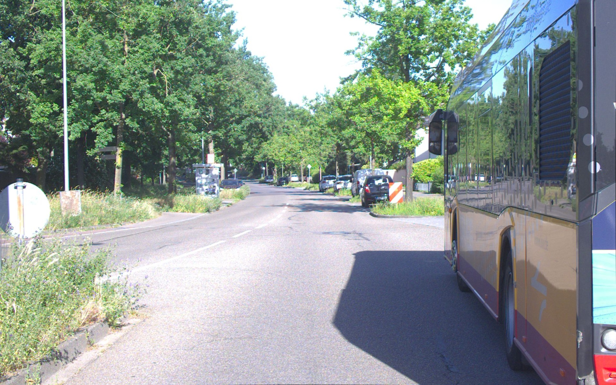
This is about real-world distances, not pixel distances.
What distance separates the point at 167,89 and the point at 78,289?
36.7 m

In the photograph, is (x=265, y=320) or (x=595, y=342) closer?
(x=595, y=342)

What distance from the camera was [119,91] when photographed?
41.7 metres

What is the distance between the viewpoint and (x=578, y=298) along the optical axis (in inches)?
223

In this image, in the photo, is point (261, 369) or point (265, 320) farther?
point (265, 320)

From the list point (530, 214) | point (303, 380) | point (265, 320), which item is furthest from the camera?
point (265, 320)

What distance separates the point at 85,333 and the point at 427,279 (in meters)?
8.81

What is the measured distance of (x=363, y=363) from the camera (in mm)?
9106

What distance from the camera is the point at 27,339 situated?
26.3 feet

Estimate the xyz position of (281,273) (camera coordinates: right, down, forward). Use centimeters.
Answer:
(-39, 134, 1750)

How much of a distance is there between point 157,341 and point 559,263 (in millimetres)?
4937

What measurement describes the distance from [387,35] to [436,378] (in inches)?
1289

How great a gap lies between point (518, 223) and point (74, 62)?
3645cm

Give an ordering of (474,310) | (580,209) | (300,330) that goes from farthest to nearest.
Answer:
1. (474,310)
2. (300,330)
3. (580,209)

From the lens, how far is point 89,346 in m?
9.37

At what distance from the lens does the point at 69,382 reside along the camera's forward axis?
8257 mm

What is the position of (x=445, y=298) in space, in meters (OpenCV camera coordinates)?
(1.77, 1.38, 13.88)

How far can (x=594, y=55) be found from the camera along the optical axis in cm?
525

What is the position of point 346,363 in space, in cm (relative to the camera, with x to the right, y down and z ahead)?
(33, 145, 917)

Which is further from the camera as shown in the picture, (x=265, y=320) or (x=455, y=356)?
(x=265, y=320)

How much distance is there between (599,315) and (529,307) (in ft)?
8.30

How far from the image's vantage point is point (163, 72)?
144 feet

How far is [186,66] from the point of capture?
50.4m
